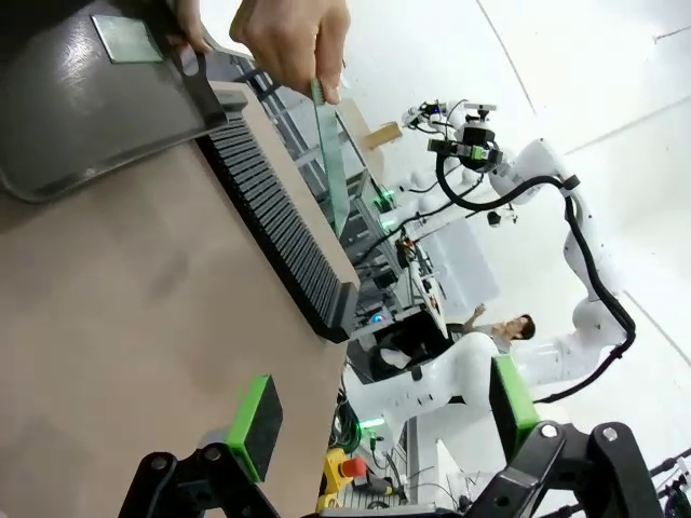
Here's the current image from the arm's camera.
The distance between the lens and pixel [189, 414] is 337 millimetres.
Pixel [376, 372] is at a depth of 3223 millimetres.
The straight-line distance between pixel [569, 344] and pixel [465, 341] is 256 millimetres.
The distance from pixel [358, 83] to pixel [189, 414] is 3963 millimetres.
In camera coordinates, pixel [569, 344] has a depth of 789 millimetres.
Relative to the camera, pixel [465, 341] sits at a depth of 920 millimetres.
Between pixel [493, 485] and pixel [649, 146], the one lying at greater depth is pixel [649, 146].
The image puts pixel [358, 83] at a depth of 3741 millimetres.
